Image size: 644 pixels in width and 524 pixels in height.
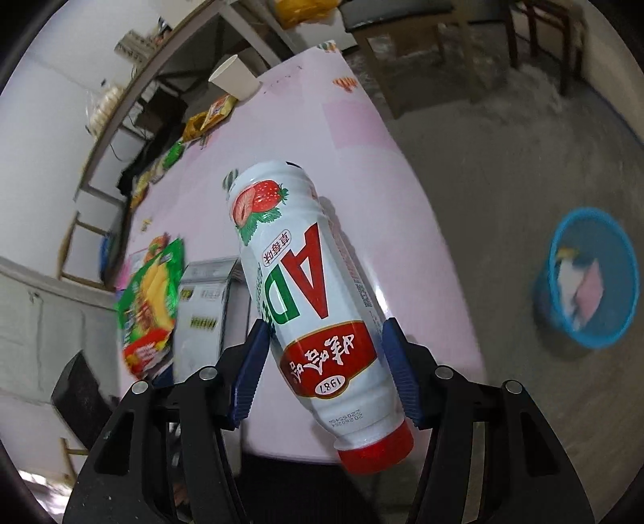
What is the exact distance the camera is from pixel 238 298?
206 mm

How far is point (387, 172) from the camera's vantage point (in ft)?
0.651

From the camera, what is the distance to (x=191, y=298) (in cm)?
20.7

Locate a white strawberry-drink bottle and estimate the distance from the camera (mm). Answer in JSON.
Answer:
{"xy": [306, 290], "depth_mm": 111}

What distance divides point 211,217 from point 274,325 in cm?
23.1

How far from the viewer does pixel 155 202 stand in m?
0.446

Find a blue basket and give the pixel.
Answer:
(587, 278)

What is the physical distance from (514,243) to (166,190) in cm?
83.9

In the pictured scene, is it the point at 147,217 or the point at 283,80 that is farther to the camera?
the point at 147,217

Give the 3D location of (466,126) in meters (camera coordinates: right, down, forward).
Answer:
(0.470, -0.475, 0.647)

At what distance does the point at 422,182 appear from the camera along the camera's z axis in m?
0.683

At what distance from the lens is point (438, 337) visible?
0.473ft

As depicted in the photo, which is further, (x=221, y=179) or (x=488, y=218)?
(x=488, y=218)

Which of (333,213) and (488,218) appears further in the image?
(488,218)

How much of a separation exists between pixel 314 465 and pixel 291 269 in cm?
14.8

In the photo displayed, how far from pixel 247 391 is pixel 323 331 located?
0.042m

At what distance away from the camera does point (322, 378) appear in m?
0.101

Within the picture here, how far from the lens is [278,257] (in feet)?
0.390

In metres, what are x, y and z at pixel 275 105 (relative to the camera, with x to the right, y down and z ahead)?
(-0.078, -0.238, 0.305)
